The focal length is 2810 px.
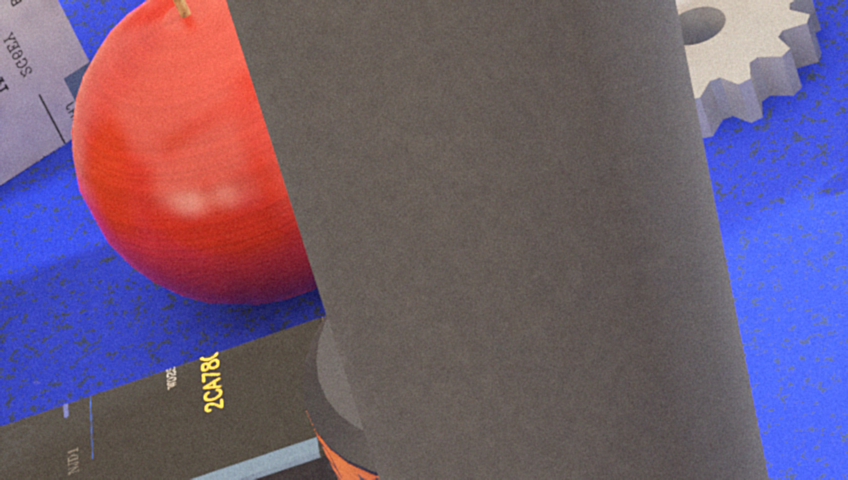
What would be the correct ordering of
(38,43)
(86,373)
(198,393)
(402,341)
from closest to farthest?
(402,341) < (198,393) < (86,373) < (38,43)

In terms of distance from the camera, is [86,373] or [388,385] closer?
[388,385]

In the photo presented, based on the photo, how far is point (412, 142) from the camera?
302mm

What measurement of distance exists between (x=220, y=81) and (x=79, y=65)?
13.1 centimetres

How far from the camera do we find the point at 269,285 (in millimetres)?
660

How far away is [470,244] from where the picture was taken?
1.020ft

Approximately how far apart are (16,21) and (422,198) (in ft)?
1.50

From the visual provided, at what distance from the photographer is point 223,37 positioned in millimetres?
647

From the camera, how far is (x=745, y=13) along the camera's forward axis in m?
0.69

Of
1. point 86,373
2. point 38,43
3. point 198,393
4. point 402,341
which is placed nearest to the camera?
point 402,341

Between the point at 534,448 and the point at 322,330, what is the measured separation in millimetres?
150

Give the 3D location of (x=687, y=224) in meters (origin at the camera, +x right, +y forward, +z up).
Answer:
(0.030, 0.324, 0.002)

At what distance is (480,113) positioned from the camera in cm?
29.9

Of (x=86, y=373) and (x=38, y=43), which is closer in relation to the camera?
(x=86, y=373)

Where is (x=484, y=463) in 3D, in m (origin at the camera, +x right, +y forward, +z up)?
(0.007, 0.333, -0.026)

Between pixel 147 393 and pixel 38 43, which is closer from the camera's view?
pixel 147 393

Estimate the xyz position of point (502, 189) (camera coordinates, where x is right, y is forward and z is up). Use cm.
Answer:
(0.9, 30.5, 0.5)

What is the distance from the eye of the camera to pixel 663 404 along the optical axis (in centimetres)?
33.3

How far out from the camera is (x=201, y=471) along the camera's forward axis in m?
0.60

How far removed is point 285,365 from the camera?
2.015 feet

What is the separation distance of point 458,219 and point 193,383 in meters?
0.32

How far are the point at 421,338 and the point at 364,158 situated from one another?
0.088ft

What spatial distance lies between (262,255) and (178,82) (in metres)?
0.04
